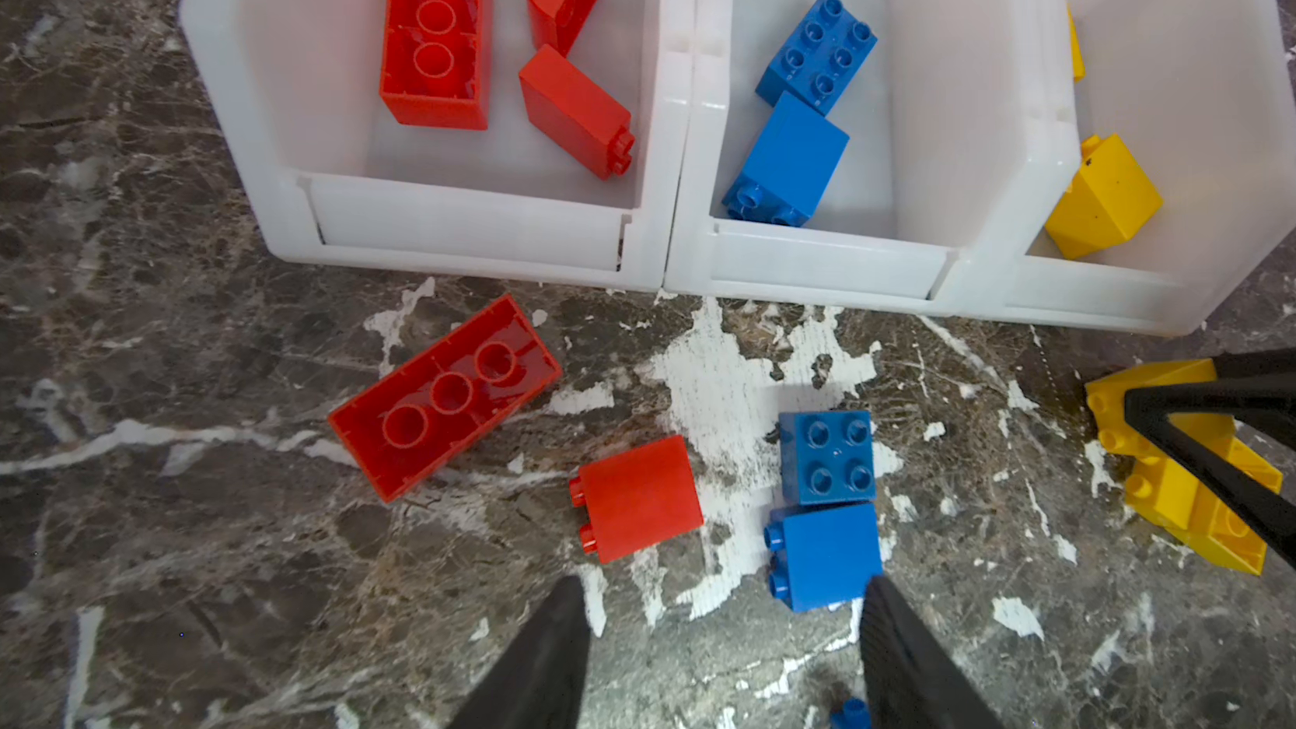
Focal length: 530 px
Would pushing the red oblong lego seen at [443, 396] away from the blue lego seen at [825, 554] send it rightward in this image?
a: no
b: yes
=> a: no
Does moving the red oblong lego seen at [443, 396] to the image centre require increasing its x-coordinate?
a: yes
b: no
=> a: yes
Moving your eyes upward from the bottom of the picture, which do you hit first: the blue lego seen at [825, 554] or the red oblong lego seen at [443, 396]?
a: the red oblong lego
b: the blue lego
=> b: the blue lego
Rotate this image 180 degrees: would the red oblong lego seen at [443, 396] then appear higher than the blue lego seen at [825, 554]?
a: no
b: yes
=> a: no
